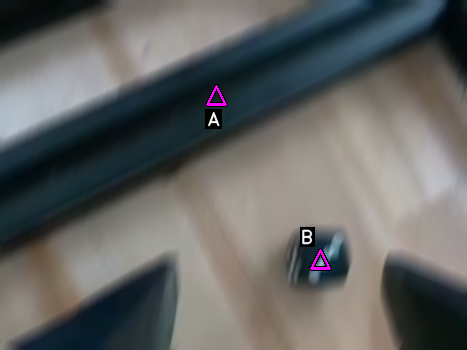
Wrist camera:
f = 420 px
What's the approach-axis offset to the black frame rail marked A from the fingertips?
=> About 0.6 inches
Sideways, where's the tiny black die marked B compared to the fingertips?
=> Right by 0.4 inches
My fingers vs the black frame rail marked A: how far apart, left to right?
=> Left by 0.7 inches
